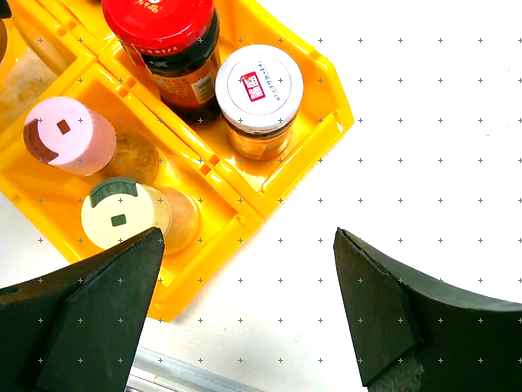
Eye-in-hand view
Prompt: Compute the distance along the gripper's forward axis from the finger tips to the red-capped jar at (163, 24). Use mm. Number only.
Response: 112

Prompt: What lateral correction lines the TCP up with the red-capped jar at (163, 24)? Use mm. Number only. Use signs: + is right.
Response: -51

